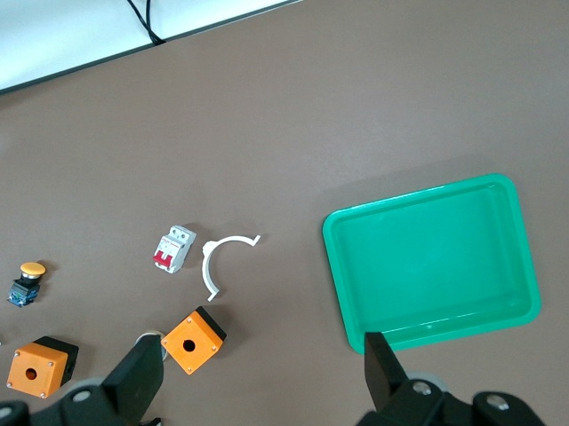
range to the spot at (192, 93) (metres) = 0.632
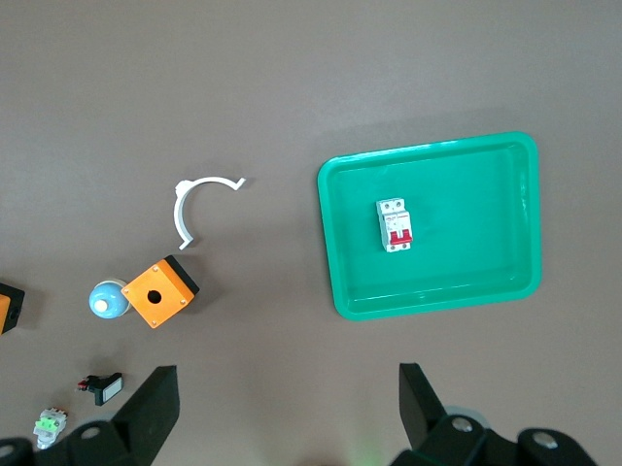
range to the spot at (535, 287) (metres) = 0.592
